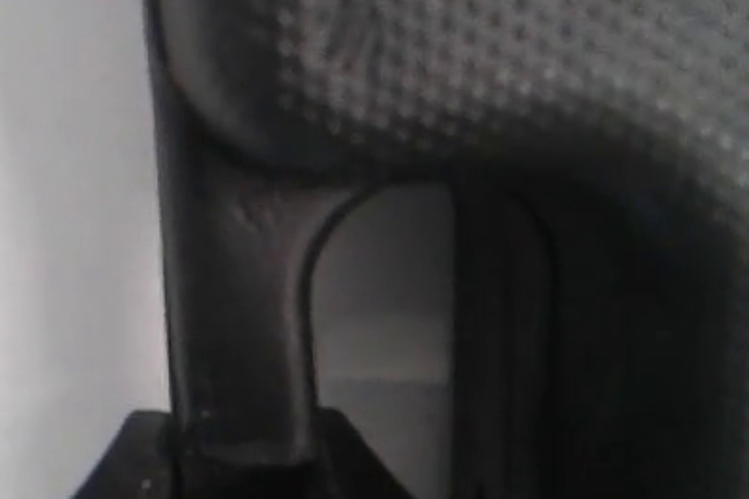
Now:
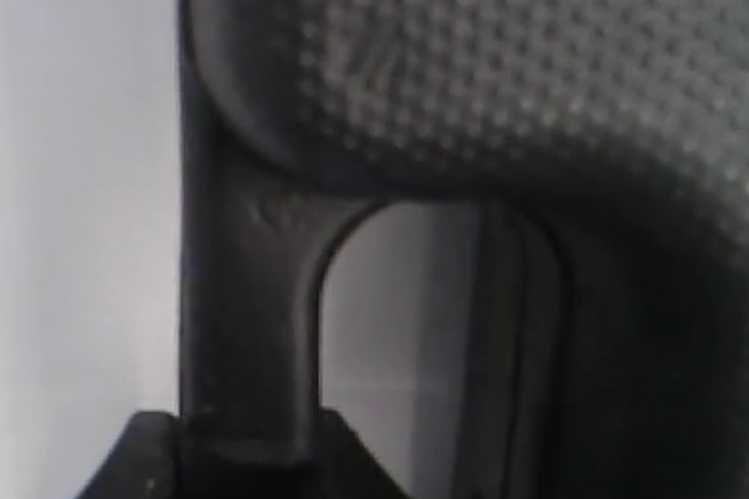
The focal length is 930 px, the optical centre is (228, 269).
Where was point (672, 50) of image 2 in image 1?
moved
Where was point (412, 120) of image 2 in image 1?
moved
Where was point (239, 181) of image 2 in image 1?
moved
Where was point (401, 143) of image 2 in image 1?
moved
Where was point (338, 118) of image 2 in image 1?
moved
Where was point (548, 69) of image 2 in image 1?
moved
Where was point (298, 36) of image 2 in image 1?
moved
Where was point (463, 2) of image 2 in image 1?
moved
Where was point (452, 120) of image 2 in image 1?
moved
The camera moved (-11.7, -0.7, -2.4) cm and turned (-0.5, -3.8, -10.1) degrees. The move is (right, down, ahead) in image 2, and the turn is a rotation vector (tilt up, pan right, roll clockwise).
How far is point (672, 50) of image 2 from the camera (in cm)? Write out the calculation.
Same point in image 1: it moved, so can't triangulate
Depth ≈ 7.2 cm
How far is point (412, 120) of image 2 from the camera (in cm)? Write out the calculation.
Same point in image 1: it moved, so can't triangulate
Depth ≈ 7.2 cm
